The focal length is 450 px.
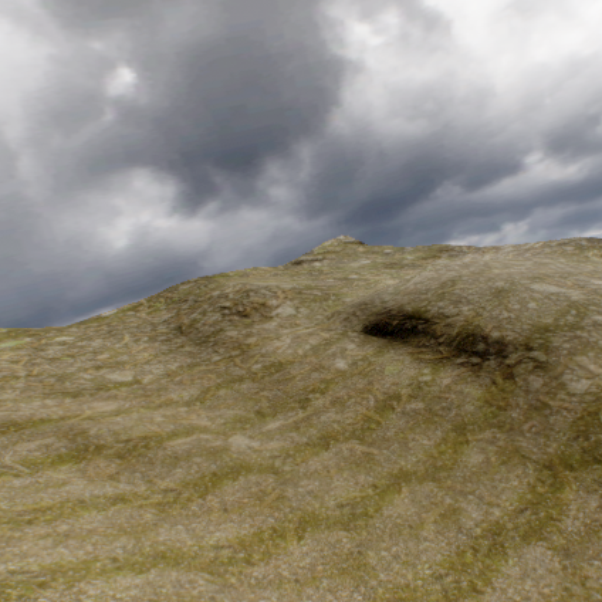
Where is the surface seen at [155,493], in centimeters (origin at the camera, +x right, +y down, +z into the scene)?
(-359, 487, 1172)

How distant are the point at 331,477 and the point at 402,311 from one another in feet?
36.9

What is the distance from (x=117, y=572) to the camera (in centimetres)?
800

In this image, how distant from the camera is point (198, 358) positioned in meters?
22.4

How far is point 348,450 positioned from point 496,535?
16.7 feet

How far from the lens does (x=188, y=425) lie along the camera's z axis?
51.9ft

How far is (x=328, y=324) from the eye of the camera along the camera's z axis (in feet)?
81.9

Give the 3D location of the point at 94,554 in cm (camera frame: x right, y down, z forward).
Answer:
(-373, 467, 862)

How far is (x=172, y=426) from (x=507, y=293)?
14.8 m

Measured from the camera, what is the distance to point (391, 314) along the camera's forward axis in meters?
22.0

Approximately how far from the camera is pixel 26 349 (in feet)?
84.6

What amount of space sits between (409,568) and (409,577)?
25cm

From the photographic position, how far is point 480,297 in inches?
795

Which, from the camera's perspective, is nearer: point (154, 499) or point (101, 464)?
point (154, 499)

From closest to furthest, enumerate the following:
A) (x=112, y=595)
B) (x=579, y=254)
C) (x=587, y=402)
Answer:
(x=112, y=595) → (x=587, y=402) → (x=579, y=254)

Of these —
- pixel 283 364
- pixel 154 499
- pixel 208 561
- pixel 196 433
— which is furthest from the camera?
pixel 283 364

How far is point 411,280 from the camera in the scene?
24851mm

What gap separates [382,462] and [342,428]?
237cm

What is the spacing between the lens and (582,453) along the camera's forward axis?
1117 centimetres

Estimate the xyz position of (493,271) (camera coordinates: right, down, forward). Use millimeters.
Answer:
(10646, -1559, 23999)

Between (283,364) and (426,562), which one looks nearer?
(426,562)

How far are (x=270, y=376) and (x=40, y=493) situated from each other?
9.60 meters

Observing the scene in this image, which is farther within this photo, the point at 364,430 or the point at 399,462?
the point at 364,430
